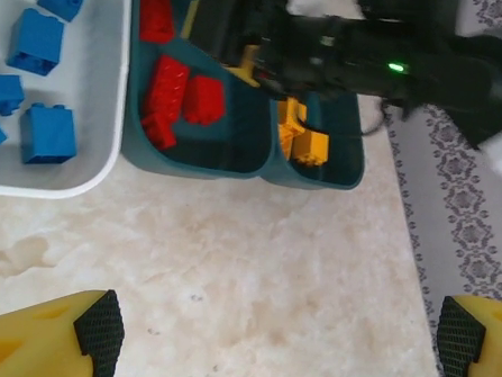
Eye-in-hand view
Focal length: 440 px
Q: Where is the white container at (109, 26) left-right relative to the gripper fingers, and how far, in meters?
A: 0.151 m to the left, more or less.
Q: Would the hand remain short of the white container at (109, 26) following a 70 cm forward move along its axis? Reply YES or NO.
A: NO
